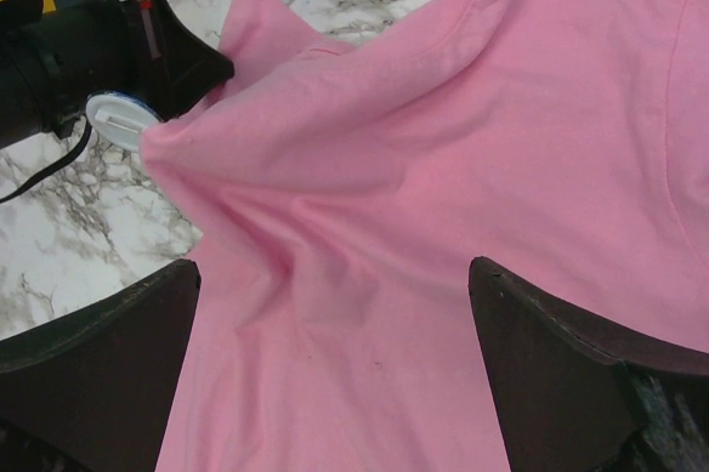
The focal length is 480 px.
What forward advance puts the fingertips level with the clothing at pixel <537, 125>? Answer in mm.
134 mm

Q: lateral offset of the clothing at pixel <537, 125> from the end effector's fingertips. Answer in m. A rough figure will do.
Right 0.12 m

